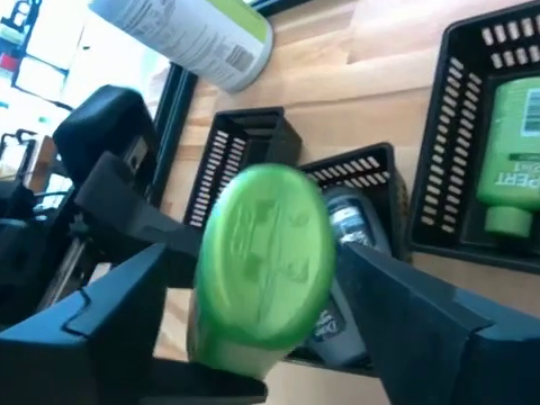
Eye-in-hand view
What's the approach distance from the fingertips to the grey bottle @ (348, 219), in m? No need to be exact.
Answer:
That'd be 0.14 meters.
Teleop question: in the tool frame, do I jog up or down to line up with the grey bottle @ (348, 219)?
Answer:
In the end effector's frame, the vertical direction toward the grey bottle @ (348, 219) is down.
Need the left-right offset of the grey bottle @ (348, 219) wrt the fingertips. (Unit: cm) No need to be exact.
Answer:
Roughly 7 centimeters to the right for the grey bottle @ (348, 219).
